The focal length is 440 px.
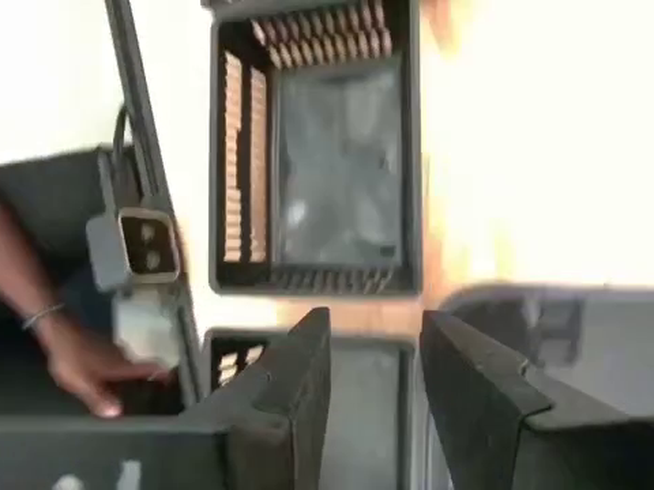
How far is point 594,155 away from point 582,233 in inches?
1.65

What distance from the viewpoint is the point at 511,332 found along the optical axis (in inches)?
9.47

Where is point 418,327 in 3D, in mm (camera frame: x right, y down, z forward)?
(54, 48, 256)

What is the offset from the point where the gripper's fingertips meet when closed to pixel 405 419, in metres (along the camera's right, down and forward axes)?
(0.032, 0.083, 0.147)

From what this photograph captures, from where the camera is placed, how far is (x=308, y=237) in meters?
0.28

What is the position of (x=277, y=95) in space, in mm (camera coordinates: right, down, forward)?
(-32, -96, 284)

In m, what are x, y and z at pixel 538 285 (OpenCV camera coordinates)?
(0.116, 0.022, 0.237)

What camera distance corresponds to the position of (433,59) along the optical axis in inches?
10.18

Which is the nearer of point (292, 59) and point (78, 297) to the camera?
point (292, 59)

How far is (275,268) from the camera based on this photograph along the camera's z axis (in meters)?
0.28

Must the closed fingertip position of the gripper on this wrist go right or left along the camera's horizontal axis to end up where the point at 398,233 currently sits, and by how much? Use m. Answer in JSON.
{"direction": "right", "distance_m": 0.029}

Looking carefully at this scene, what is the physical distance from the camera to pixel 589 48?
0.23 metres

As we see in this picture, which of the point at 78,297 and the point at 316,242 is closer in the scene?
the point at 316,242

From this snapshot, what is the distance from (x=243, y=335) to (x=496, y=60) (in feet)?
0.69

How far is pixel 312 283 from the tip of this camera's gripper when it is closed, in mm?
133

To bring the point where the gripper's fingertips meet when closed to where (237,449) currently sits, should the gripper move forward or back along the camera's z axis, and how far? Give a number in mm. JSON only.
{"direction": "back", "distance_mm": 73}

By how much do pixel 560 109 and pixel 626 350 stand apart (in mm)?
133

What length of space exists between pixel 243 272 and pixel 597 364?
0.20m

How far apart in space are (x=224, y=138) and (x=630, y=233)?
8.72 inches

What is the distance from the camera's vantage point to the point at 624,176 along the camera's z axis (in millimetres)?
226

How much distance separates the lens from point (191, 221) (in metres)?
0.30

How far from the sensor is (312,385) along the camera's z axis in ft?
0.24

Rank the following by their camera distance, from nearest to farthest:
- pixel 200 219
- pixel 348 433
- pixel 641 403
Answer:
pixel 641 403, pixel 348 433, pixel 200 219

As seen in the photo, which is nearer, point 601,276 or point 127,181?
point 601,276

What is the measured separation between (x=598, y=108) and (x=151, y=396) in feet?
2.08

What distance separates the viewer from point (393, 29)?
0.24 m

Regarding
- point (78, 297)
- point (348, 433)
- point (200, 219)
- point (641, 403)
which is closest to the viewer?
point (641, 403)
